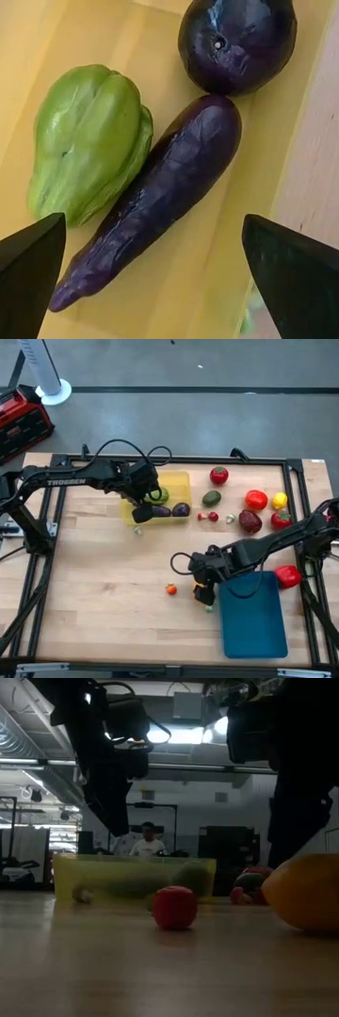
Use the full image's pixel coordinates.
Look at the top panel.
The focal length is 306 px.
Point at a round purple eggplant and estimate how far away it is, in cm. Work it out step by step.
Position in the image: (237, 42)
Edges: (179, 47), (294, 47)
Span in the image = 294 - 179 = 115 px
Actual span: about 6.5 cm
Depth = focal length * actual span / span in the image = 306 * 6.5 / 115 = 17.3 cm
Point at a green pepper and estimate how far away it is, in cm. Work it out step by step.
Position in the image: (87, 141)
Edges: (83, 224), (101, 65)
Span in the image = sqrt((101 - 83)^2 + (224 - 65)^2) = 160 px
Actual span: about 9.4 cm
Depth = focal length * actual span / span in the image = 306 * 9.4 / 160 = 18.0 cm
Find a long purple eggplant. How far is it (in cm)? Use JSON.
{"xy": [155, 199], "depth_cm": 18.1}
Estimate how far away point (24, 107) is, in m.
0.228
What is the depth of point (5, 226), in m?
0.223
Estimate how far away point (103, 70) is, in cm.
17.1
